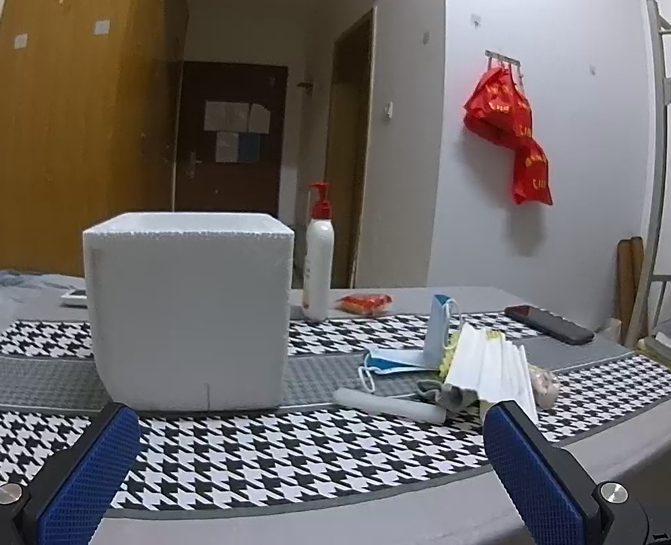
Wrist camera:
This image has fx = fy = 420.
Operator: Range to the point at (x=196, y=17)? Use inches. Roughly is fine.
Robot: 134
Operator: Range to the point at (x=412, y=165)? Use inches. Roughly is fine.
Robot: 72
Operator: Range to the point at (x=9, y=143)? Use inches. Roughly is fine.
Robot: 47
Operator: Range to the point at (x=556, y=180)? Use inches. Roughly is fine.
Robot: 71
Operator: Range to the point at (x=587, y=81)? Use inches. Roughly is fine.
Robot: 69
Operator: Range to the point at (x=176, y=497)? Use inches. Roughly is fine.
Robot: 9
